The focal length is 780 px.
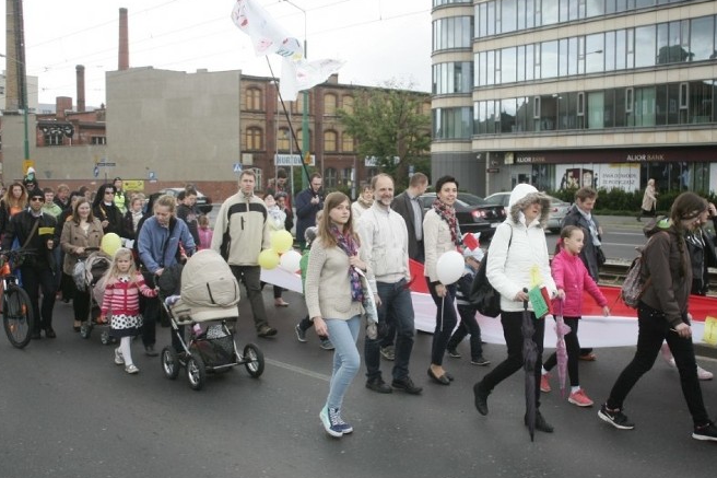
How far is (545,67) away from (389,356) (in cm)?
4412

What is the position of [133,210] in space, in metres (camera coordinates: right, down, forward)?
(-3.74, -0.48, 13.27)

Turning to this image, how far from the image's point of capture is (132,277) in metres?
8.50

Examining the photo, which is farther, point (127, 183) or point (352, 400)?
point (127, 183)

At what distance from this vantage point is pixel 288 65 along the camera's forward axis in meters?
13.8

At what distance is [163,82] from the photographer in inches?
2721

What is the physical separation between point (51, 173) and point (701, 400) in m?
73.0

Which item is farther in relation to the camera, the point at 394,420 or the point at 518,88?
the point at 518,88

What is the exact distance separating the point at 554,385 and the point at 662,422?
4.36ft

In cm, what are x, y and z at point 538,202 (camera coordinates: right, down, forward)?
(141, -28, 606)

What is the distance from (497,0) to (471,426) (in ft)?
162

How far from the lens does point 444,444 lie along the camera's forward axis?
18.9ft

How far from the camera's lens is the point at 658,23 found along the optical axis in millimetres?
42534

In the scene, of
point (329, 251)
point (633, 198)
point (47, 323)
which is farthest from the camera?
point (633, 198)

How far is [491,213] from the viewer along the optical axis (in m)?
24.4

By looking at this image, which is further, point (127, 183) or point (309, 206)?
point (127, 183)

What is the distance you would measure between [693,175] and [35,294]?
40129mm

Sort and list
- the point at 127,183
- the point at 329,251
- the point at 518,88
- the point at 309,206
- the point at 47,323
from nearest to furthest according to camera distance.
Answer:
1. the point at 329,251
2. the point at 47,323
3. the point at 309,206
4. the point at 518,88
5. the point at 127,183

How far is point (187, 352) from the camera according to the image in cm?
751

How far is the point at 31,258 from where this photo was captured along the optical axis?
9.72 metres

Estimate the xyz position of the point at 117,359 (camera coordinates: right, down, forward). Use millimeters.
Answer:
(-2528, 1264, 8374)

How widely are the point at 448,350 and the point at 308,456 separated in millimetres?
3431

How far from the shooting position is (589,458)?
5.40m
